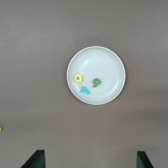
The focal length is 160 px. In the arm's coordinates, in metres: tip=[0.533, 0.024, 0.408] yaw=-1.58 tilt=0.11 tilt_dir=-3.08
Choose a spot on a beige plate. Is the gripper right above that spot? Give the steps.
Beige plate: pixel (101, 60)
Where the gripper would land: (97, 89)
Gap right in the image ≈ 0.016 m
Gap up in the image ≈ 0.099 m
Image right, in the arm's axes = (cos(yaw), sin(yaw)) = (cos(-1.58), sin(-1.58)) = (-0.009, -1.000)
Image up, in the arm's axes = (-sin(yaw), cos(yaw)) = (1.000, -0.009)
Move = gap right × image right + gap up × image up = 0.016 × (-0.009, -1.000) + 0.099 × (1.000, -0.009) = (0.099, -0.017) m
Target = tip + move = (0.533, 0.024) + (0.099, -0.017) = (0.632, 0.007) m
Distance to move = √(0.099² + (-0.017)²) = 0.100 m
Lined up (within 0.02 m)? 0.100 ≥ 0.02, so no
